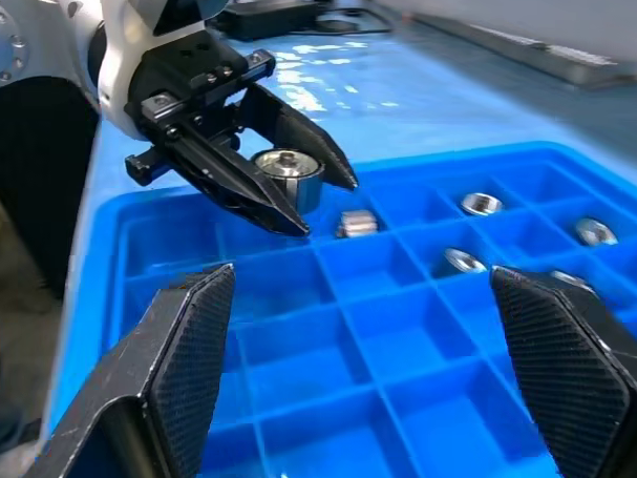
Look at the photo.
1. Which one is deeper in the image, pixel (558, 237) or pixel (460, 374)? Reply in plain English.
Pixel (558, 237) is farther.
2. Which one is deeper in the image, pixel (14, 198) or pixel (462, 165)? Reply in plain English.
Pixel (14, 198) is farther.
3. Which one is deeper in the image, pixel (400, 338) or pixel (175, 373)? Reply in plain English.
Pixel (400, 338) is farther.
